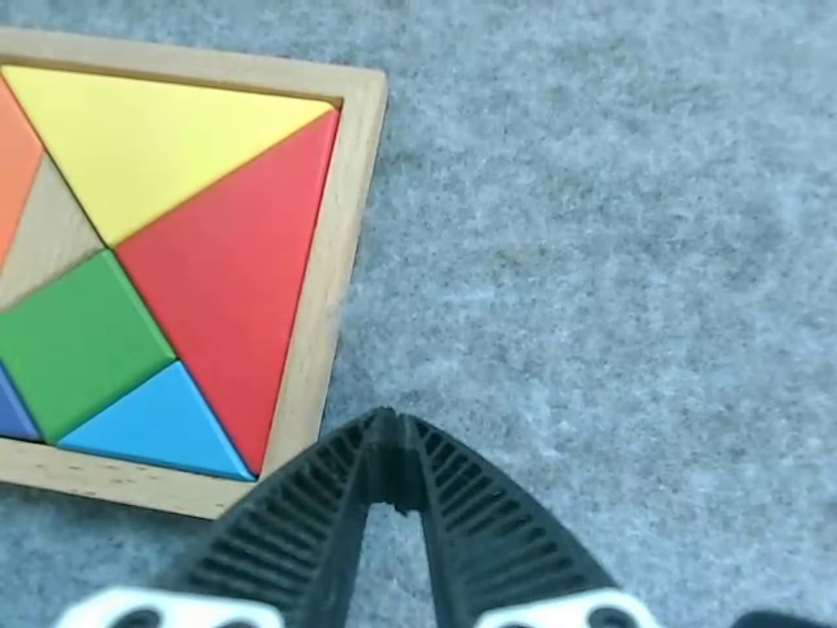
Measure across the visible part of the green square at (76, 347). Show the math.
Actual size ≈ 3.4 cm
Opposite edges: (16, 385), (144, 306)
Size in pixels = sqrt((144 - 16)^2 + (385 - 306)^2) = 150 px
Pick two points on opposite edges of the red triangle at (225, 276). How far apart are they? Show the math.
Actual size ≈ 4.6 cm
Opposite edges: (117, 253), (298, 293)
Size in pixels = sqrt((298 - 117)^2 + (293 - 253)^2) = 185 px
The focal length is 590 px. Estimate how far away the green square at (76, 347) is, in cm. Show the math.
Distance = focal length * actual size / size in pixels = 590 * 3.4 / 150 = 13.4 cm
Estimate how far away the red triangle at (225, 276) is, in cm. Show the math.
Distance = focal length * actual size / size in pixels = 590 * 4.6 / 185 = 14.7 cm
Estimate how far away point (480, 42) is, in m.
0.17
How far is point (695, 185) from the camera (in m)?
0.16
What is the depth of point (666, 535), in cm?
13.5
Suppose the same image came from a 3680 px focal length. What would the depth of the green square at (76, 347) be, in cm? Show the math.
Distance = focal length * actual size / size in pixels = 3680 * 3.4 / 150 = 83.4 cm
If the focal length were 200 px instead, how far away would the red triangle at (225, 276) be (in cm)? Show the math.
Distance = focal length * actual size / size in pixels = 200 * 4.6 / 185 = 5.0 cm
